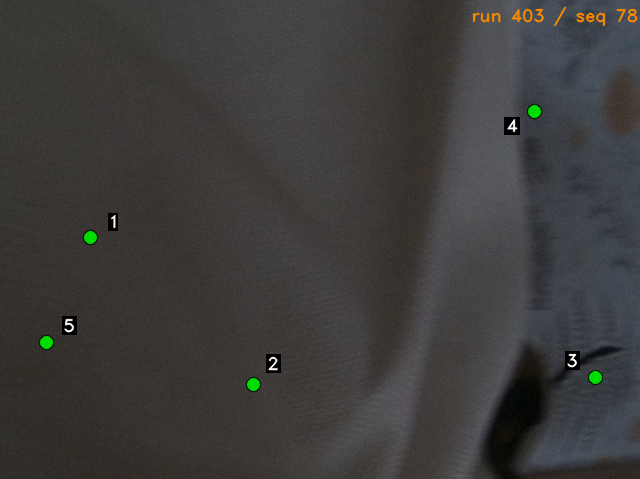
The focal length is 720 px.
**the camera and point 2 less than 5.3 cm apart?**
no

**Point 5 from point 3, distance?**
Somewhere around 41 cm.

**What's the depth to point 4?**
Roughly 36 cm.

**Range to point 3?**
43 cm or so.

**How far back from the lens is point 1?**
About 8 cm.

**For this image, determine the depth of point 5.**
7 cm or so.

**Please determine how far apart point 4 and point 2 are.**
Looks like 30 cm.

